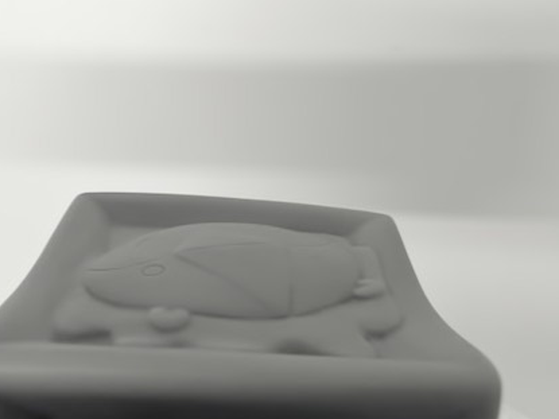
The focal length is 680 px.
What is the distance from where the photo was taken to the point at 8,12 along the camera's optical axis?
0.785ft

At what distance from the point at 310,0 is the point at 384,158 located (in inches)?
2.60

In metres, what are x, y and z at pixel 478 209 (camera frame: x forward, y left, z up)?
(0.273, -0.077, 0.000)

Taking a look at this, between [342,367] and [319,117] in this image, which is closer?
[342,367]

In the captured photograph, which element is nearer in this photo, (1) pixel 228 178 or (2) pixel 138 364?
(2) pixel 138 364

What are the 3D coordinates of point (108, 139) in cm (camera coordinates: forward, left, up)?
(25.7, 6.5, 2.7)

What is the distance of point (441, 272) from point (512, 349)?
0.155ft

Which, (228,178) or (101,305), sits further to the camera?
(228,178)

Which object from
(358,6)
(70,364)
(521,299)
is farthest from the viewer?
(521,299)

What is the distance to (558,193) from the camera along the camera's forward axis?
0.272m

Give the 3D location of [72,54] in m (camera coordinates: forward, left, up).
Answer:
(0.245, 0.076, 0.057)

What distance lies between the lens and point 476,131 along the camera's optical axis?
26.2cm

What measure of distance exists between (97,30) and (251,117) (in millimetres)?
65

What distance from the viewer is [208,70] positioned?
25.0 centimetres

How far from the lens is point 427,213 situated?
27.3 cm

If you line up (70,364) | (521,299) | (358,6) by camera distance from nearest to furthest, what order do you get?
(70,364)
(358,6)
(521,299)

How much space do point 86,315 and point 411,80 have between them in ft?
0.653

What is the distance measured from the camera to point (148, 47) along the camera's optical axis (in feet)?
0.806

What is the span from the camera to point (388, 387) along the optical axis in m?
0.075

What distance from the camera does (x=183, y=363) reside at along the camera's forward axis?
0.239 feet

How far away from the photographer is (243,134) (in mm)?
258

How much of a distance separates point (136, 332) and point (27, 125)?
0.653ft

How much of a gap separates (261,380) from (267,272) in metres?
0.017
